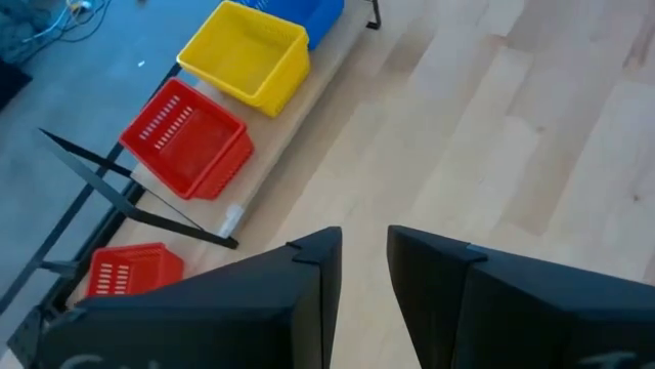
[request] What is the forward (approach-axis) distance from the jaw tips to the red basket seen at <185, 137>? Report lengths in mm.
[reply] about 379 mm
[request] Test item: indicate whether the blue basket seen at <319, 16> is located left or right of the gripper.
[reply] left
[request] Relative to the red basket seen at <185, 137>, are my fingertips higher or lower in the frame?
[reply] lower
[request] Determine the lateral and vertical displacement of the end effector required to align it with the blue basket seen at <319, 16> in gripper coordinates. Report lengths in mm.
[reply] left by 26 mm, then up by 122 mm
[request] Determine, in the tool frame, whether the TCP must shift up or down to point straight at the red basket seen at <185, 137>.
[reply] down
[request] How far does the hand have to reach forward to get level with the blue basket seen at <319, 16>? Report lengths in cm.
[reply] about 41.9 cm
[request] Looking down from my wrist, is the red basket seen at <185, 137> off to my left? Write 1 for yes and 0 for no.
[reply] 1
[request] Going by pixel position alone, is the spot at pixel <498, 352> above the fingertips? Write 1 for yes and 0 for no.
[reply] 0
